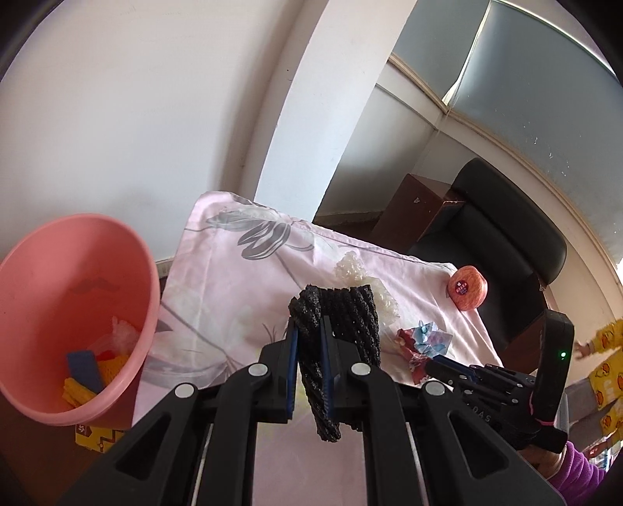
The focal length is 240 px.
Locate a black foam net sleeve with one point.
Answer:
(343, 311)

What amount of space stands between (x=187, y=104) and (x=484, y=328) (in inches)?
31.36

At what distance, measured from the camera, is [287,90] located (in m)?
0.444

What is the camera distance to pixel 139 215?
0.543m

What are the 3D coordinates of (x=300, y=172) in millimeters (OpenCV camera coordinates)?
(-29, -267, 660)

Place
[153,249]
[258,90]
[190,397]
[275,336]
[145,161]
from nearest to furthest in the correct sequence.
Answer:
1. [190,397]
2. [275,336]
3. [145,161]
4. [258,90]
5. [153,249]

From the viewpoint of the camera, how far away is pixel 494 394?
13.4 centimetres

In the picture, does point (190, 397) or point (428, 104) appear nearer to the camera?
point (190, 397)

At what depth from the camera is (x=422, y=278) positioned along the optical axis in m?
0.385

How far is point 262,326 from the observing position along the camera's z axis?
22.6 centimetres

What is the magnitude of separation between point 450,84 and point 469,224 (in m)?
0.937

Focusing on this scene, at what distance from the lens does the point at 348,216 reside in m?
1.447

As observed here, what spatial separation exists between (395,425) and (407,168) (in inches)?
66.92

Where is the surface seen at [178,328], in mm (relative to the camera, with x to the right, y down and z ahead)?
(-114, 55, 181)

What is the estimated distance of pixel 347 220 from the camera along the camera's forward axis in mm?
1461

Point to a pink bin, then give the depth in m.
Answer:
(129, 249), 0.202 m

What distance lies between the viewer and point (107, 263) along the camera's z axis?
22.4 centimetres

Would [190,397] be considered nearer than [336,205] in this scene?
Yes

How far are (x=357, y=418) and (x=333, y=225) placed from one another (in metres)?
1.365
